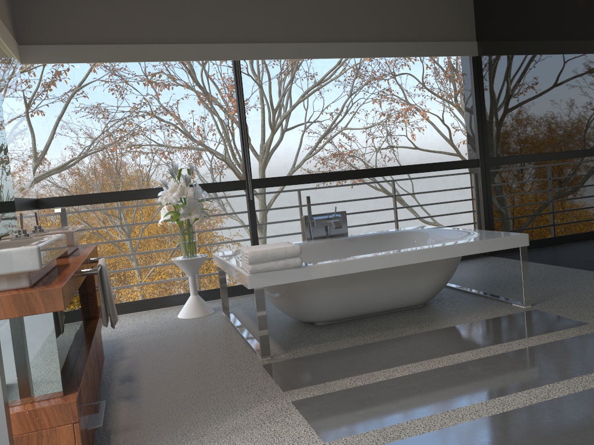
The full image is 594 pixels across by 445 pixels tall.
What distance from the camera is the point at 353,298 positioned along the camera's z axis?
3.42 metres

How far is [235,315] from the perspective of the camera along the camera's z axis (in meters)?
4.09

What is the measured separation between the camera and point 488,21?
531 cm

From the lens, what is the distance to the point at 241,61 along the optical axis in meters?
6.76

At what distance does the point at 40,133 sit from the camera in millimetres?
6323

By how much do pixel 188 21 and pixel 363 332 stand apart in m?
3.14

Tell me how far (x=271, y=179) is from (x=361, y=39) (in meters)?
1.68

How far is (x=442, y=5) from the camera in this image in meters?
5.39

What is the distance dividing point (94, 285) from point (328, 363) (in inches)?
57.1

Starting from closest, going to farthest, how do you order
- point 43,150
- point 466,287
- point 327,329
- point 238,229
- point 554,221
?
point 327,329 → point 466,287 → point 554,221 → point 238,229 → point 43,150

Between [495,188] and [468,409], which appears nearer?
[468,409]

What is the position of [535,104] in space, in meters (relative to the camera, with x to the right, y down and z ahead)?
(2.24, -1.06, 4.84)

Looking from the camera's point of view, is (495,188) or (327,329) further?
(495,188)

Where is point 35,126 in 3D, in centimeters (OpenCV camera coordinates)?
(-327, -114, 642)

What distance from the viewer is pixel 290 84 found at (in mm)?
18075

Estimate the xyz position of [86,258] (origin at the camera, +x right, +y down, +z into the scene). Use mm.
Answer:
(-1112, 216, 2721)

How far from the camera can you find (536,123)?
15.9 feet

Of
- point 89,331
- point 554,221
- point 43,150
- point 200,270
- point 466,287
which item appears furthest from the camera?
point 200,270

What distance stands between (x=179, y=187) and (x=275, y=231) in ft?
7.76

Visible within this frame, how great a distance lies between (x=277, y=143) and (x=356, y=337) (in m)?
15.6

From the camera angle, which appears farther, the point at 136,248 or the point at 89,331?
the point at 136,248

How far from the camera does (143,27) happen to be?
4.48 metres

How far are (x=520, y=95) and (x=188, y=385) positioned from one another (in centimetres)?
415
